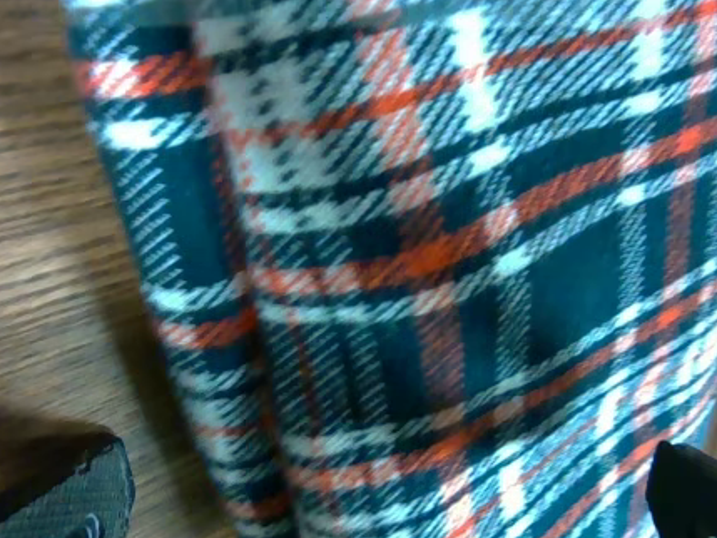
Prompt: What's the depth to pixel (564, 216)?
(1) 3.1in
(2) 1.6in
Response: 1

Prompt: What's the depth to pixel (420, 219)?
(1) 1.3in
(2) 0.7in
(3) 2.7in
(4) 0.3in
Response: 3

Prompt: What's the depth to pixel (308, 186)?
(1) 1.2in
(2) 2.5in
Response: 2

Prompt: What's the depth to pixel (74, 276)?
(1) 10.8in
(2) 19.3in
(3) 3.4in
(4) 6.0in
Response: 3

Prompt: What's the depth to pixel (289, 114)?
(1) 6.9in
(2) 2.4in
(3) 3.4in
(4) 4.8in
Response: 2

